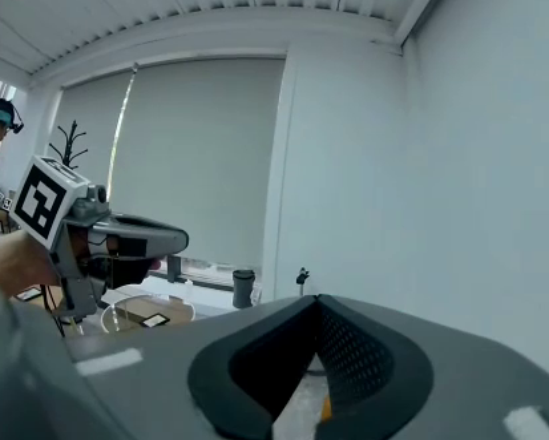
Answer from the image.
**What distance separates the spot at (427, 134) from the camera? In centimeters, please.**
~104.9 cm

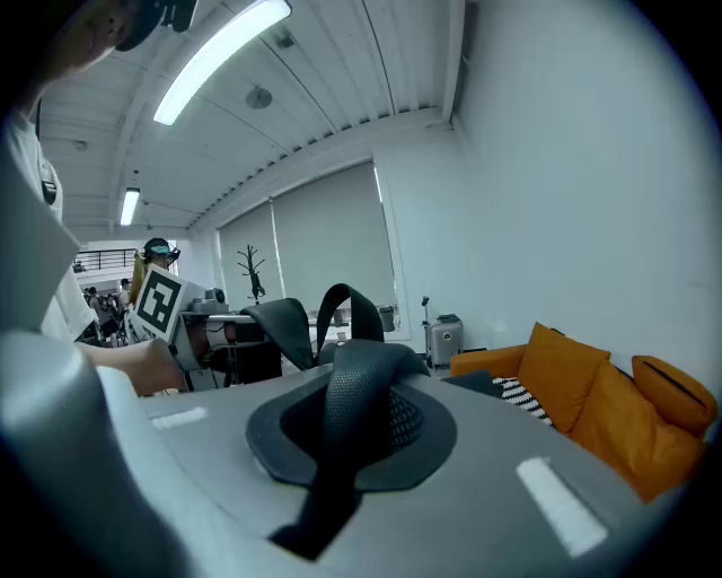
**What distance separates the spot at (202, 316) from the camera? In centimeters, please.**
~13.6 cm

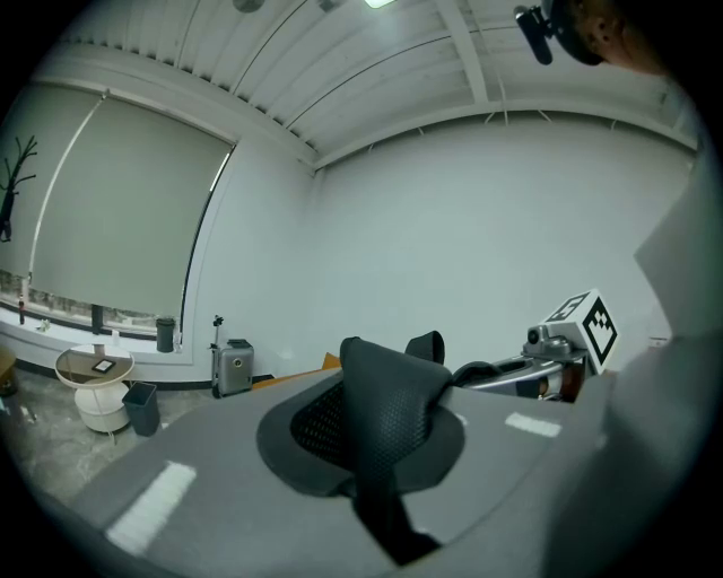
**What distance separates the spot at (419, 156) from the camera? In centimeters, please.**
~122.6 cm

